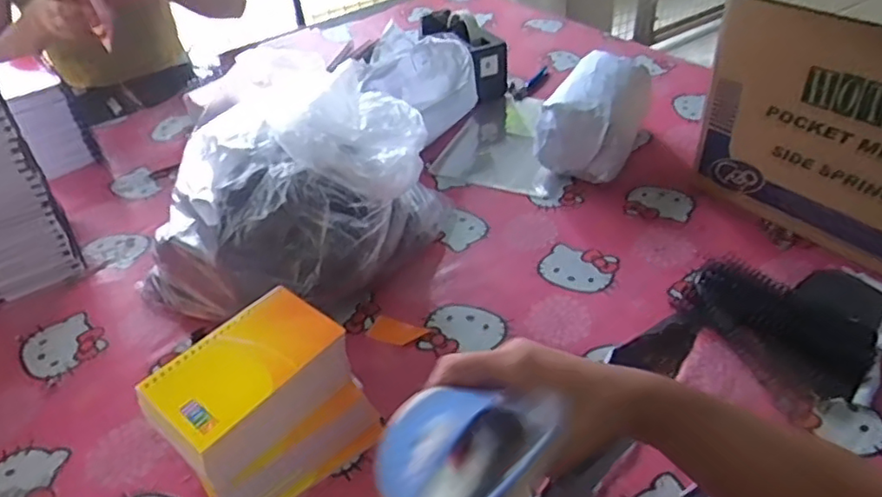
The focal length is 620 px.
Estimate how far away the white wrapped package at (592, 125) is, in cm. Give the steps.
Edges: (611, 53), (574, 177)
Physical size ≈ 17.4 cm
Apparent size = sqrt((611 - 574)^2 + (177 - 53)^2) = 129 px
Distance = focal length * physical size / apparent size = 620 * 17.4 / 129 = 83.6 cm
